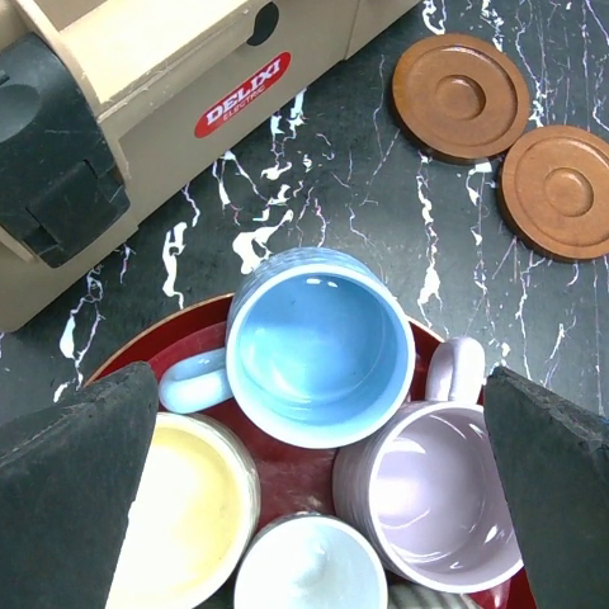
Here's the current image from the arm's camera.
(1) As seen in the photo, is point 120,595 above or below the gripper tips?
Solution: below
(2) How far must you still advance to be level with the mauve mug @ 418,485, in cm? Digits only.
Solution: 4.8
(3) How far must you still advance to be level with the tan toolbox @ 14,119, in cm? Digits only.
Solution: 7.3
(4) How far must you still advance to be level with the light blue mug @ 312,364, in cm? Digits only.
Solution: 10.4
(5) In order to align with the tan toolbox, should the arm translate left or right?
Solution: left
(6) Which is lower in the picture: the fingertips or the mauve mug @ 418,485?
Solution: the mauve mug @ 418,485
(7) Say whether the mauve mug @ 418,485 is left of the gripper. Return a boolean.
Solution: false
